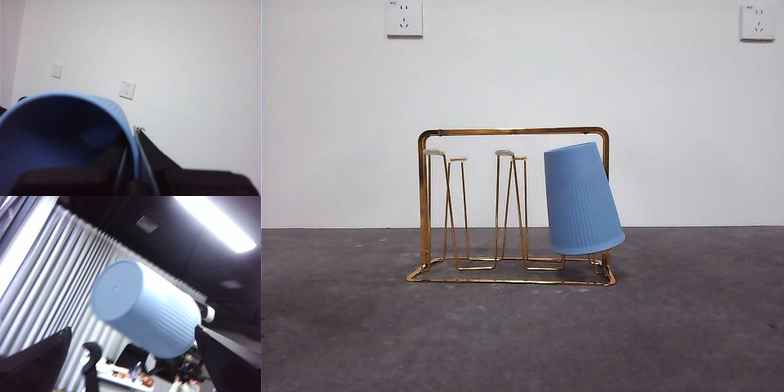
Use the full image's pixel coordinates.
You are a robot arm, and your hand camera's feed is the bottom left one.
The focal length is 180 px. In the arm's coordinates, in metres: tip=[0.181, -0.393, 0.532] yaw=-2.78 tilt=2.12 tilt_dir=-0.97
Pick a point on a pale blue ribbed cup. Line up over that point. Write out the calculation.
Pale blue ribbed cup: at (139, 309)
Spot straight below the gripper: (133, 331)
Gap right in the image ≈ -0.001 m
Gap up in the image ≈ 0.003 m
Image right, in the arm's axes = (cos(yaw), sin(yaw)) = (cos(-2.78), sin(-2.78)) = (-0.935, -0.354)
Image up, in the arm's axes = (-sin(yaw), cos(yaw)) = (0.354, -0.935)
Move = gap right × image right + gap up × image up = -0.001 × (-0.935, -0.354) + 0.003 × (0.354, -0.935) = (0.002, -0.002) m
Target = tip + move = (0.181, -0.393) + (0.002, -0.002) = (0.183, -0.395) m
Length of the move = √(0.002² + (-0.002)²) = 0.003 m
Lined up before moving (within 0.02 m)? 0.003 < 0.02, so yes
